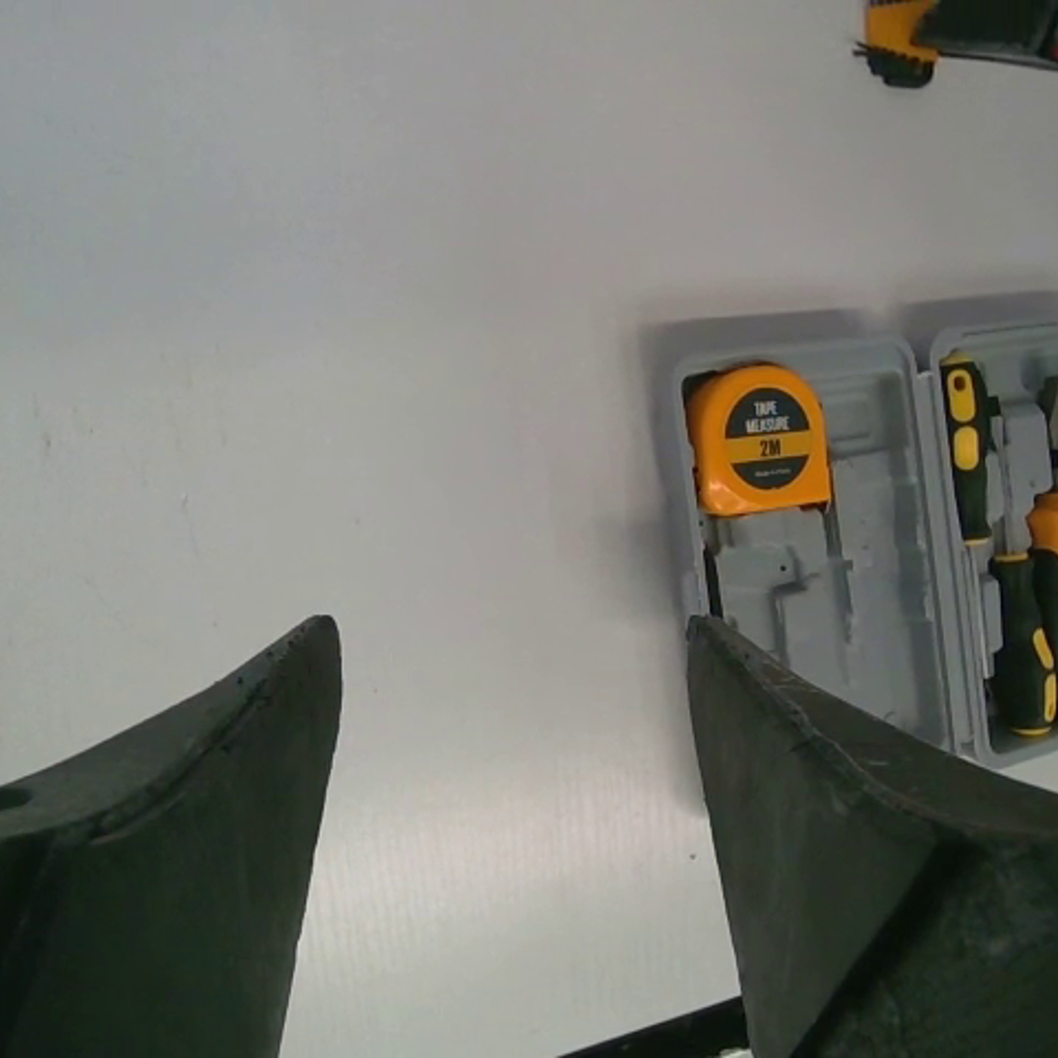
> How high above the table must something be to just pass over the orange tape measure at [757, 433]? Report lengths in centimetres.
2.7 cm
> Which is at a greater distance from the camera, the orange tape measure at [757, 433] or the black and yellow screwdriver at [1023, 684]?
the black and yellow screwdriver
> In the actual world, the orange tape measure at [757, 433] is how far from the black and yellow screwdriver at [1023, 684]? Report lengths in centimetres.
18.3 cm
